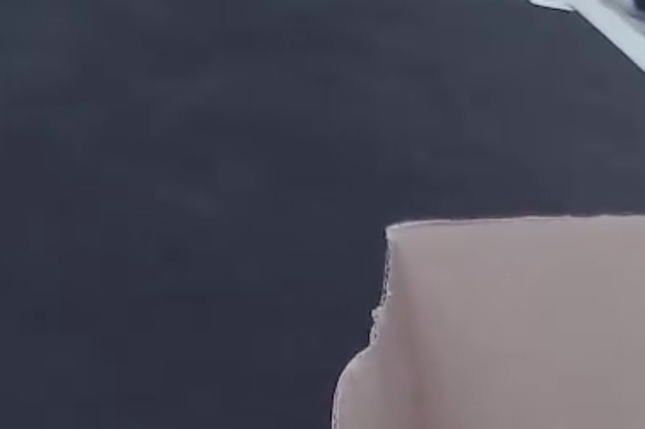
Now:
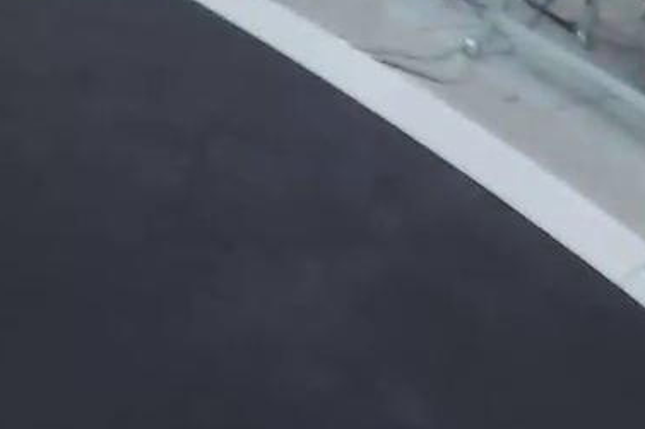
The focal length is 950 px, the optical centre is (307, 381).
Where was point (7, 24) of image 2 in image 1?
[486, 48]
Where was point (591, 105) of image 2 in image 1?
out of view
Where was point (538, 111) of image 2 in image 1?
out of view
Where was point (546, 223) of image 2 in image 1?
out of view
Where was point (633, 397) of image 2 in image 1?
out of view
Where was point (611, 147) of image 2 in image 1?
out of view
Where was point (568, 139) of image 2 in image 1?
out of view
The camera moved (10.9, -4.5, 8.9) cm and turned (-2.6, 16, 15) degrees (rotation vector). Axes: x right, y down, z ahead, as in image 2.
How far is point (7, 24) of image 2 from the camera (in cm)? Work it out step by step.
In image 1: (486, 48)
Lens distortion: too large to triangulate
Depth ≈ 73.5 cm
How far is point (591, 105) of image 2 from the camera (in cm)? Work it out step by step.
In image 1: out of view, so can't triangulate
Depth ≈ 341.6 cm
